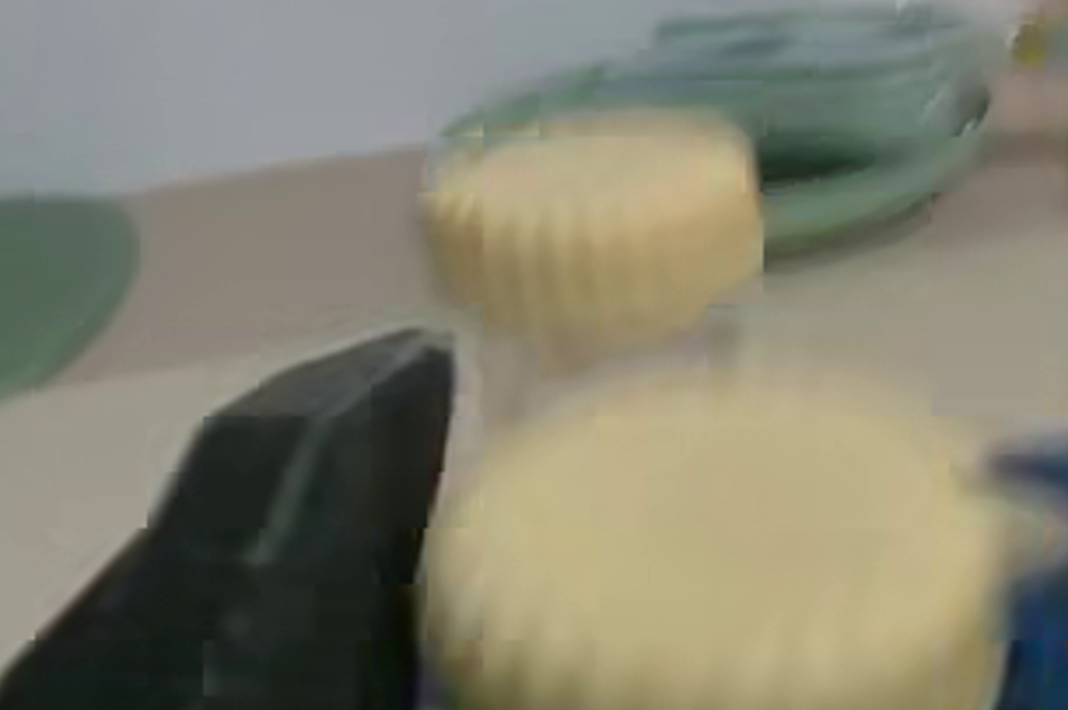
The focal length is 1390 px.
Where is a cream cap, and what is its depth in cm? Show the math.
Pixel: (712, 599)
Opposite edges: (428, 638), (999, 638)
Size in the image = 999 − 428 = 571 px
True size ≈ 3.5 cm
Depth = focal length × true size ÷ size in the image = 1390 × 3.5 ÷ 571 = 8.5 cm
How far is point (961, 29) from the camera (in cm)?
46.5
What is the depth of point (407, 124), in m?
0.555
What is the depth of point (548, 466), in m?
0.097
